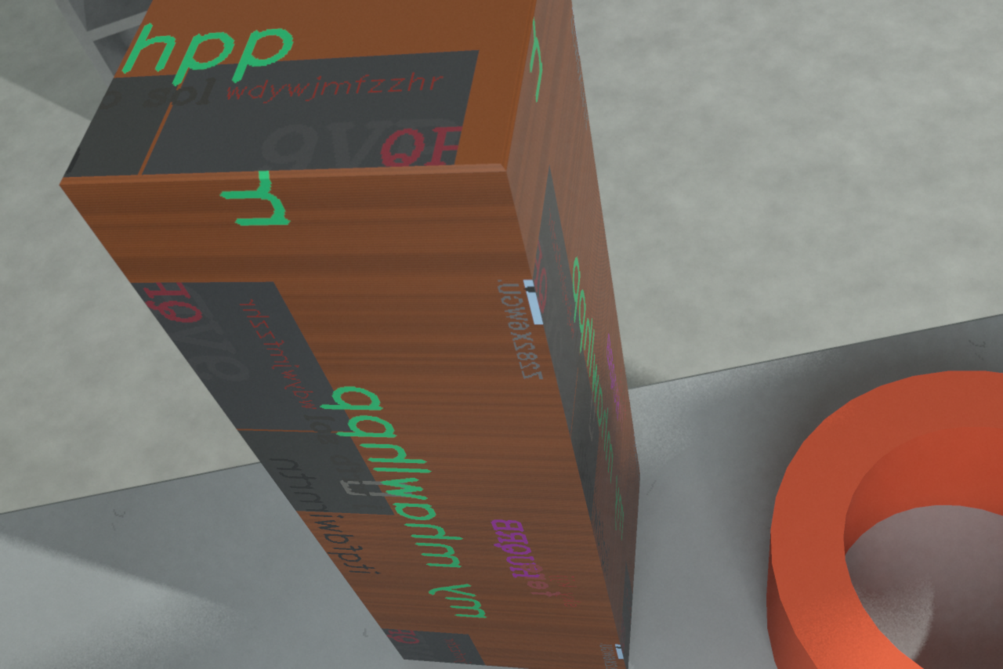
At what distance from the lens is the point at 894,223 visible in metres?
1.38

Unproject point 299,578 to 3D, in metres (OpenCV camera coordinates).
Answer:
(-0.068, 0.083, 0.357)

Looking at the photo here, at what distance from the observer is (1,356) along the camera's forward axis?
152.5 cm

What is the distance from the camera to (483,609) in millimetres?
287

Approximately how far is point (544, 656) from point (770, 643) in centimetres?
6.8

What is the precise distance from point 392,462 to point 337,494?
2.4 centimetres

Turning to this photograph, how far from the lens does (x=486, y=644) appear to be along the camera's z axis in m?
0.31

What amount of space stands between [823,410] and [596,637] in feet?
0.40

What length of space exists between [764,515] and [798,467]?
4.9 cm

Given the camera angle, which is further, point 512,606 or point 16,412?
point 16,412

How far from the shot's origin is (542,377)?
18.9 centimetres

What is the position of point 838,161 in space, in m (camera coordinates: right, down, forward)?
(0.469, -0.240, 1.463)

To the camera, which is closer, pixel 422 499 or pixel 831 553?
pixel 422 499

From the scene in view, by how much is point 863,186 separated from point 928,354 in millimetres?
1137

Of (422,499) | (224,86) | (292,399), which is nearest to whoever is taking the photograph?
(224,86)

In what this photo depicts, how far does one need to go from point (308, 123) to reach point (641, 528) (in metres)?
0.22

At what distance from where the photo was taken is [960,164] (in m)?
1.42

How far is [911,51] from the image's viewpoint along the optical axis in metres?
1.57

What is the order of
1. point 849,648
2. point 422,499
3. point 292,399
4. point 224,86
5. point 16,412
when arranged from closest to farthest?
point 224,86 < point 292,399 < point 422,499 < point 849,648 < point 16,412

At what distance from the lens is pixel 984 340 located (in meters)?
0.36

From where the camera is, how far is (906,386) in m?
0.30

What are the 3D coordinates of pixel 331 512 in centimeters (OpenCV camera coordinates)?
(-4.0, 4.2, 24.8)
